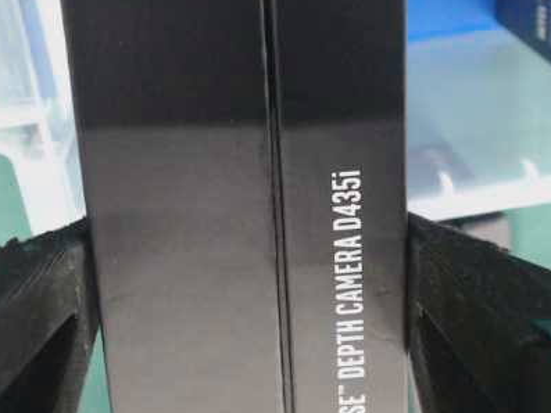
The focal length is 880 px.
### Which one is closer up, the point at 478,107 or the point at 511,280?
point at 511,280

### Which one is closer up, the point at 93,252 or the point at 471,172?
point at 93,252

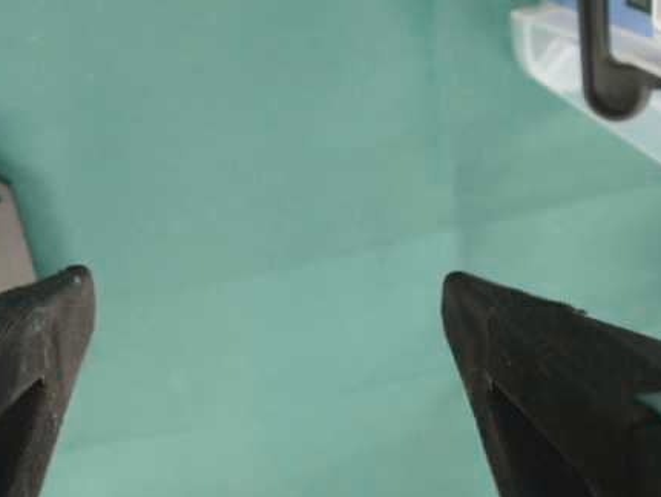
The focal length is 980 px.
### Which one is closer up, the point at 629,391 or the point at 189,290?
point at 629,391

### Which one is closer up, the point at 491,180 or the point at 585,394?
point at 585,394

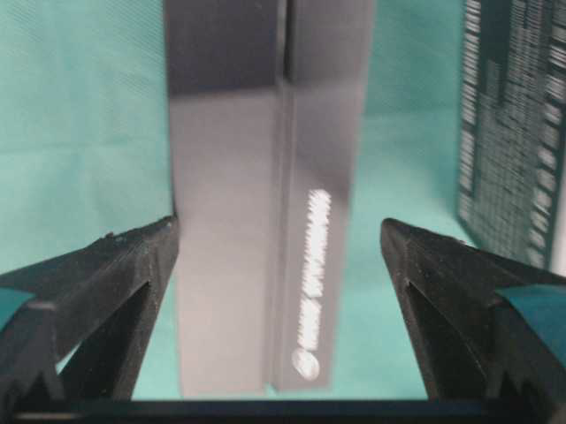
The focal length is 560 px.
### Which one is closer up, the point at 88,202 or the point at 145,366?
point at 88,202

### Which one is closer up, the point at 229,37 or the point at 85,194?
point at 229,37

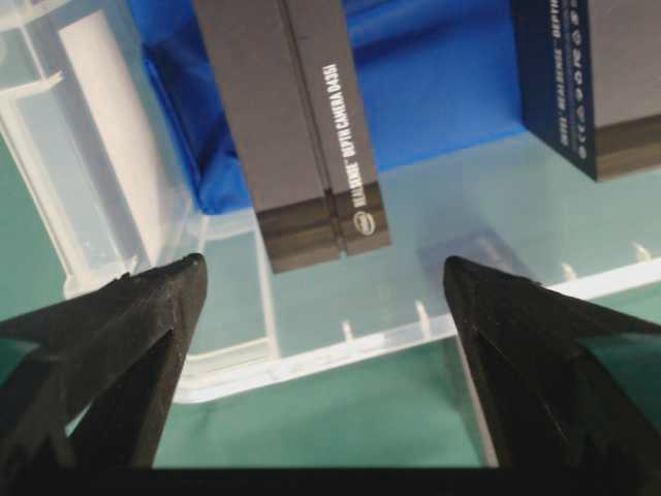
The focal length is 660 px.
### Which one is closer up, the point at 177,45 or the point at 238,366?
point at 238,366

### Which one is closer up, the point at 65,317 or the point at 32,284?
point at 65,317

